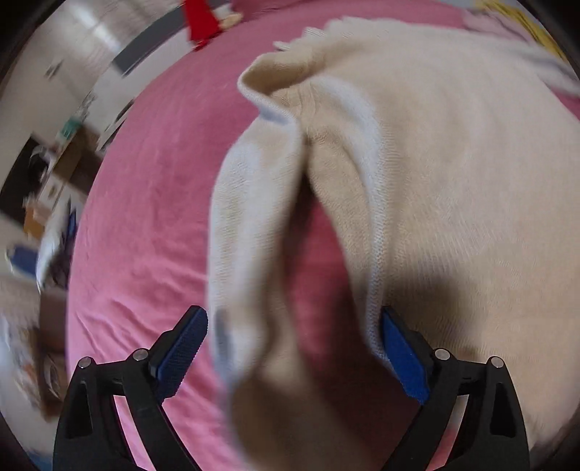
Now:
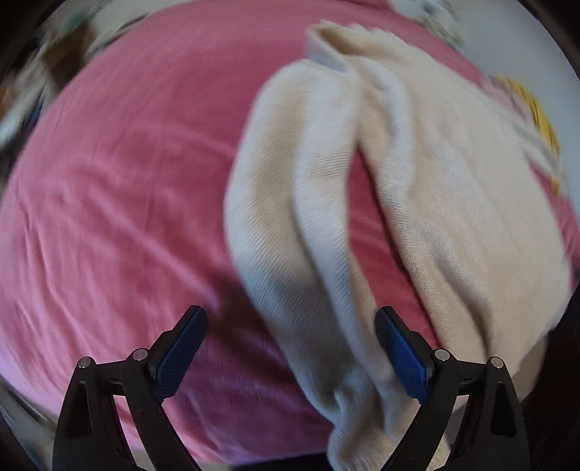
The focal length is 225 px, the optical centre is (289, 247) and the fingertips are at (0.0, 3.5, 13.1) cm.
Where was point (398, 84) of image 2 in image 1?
[360, 96]
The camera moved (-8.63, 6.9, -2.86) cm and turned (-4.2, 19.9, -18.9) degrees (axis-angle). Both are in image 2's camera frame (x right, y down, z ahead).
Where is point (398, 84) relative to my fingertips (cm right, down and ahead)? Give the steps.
Same point in image 1: (360, 96)
Lens distortion: too large to triangulate
Depth by eye ~ 17.1 cm
Right of the camera ~ 11.6 cm
Down from the camera ~ -17.3 cm
From the fingertips = (right, down, depth) - fingertips = (11.6, -17.3, 17.1) - (0.0, 3.5, 13.1) = (11.6, -20.8, 4.0) cm
Between the fingers? no
